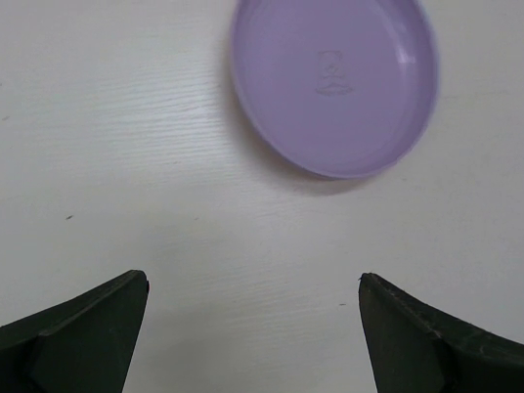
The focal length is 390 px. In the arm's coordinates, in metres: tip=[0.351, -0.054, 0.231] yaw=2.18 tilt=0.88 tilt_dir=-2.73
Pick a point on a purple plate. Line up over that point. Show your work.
Purple plate: at (335, 93)
Spot straight below the gripper: (209, 250)
Gap right in the picture ≈ 0.120 m
Gap up in the picture ≈ 0.149 m
Picture right, in the arm's axes = (cos(yaw), sin(yaw)) = (cos(2.18), sin(2.18)) = (-0.572, 0.820)
Picture up, in the arm's axes = (-sin(yaw), cos(yaw)) = (-0.820, -0.572)
Move = gap right * picture right + gap up * picture up = 0.120 * (-0.572, 0.820) + 0.149 * (-0.820, -0.572) = (-0.191, 0.013) m
New position = tip + move = (0.351, -0.054) + (-0.191, 0.013) = (0.160, -0.041) m
Distance to move = sqrt((-0.191)^2 + 0.013^2) = 0.191 m
Lined up already (within 0.02 m)? 0.191 >= 0.02, so no
